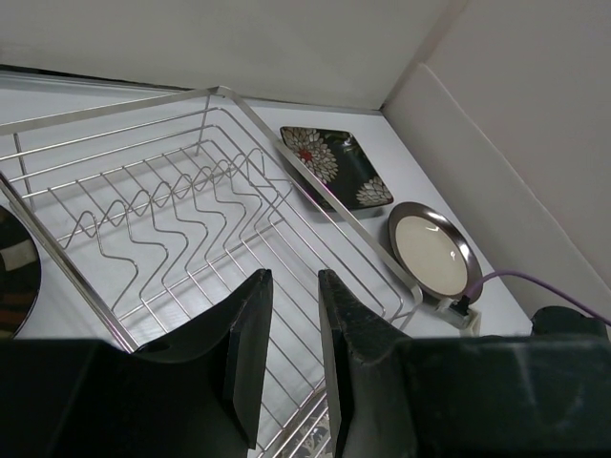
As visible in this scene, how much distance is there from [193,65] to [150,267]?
15.12 inches

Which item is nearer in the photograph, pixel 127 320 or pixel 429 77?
pixel 127 320

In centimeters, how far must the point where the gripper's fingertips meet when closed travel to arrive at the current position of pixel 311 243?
43.3

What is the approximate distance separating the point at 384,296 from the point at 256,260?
0.218 meters

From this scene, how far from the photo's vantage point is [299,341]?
46.2 cm

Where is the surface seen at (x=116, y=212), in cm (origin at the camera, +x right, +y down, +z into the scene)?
(-23.5, -2.7, 45.6)

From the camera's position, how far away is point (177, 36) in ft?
1.905

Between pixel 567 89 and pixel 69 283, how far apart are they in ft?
2.832

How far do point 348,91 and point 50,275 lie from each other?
2.409ft

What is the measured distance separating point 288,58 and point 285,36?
0.160 ft

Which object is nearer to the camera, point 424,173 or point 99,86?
point 99,86

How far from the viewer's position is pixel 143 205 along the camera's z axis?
0.478m

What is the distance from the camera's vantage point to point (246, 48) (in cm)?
65.9

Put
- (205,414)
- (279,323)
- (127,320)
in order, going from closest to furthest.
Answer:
1. (205,414)
2. (127,320)
3. (279,323)

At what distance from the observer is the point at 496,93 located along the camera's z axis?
79.1 cm

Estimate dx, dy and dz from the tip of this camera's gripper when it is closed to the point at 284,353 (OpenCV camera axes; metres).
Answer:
(-0.023, 0.124, 0.289)

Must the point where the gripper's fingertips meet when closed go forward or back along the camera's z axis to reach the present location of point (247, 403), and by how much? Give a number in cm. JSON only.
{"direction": "back", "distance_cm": 5.2}

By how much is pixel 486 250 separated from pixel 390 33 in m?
0.527

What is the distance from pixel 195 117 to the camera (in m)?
0.623

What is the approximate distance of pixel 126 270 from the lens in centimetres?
42.0

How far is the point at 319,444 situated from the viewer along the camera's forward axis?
408mm

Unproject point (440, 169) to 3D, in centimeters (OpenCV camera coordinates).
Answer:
(32.4, -16.0, 91.3)

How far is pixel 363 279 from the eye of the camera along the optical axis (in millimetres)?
593

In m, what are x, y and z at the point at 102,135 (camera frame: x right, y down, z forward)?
(-0.277, -0.134, 0.498)

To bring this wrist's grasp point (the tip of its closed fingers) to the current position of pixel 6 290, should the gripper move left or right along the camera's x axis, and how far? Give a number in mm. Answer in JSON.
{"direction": "left", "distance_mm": 273}

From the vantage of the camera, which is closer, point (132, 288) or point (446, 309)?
point (132, 288)

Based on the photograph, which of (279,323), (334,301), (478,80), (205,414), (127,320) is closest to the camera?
(205,414)
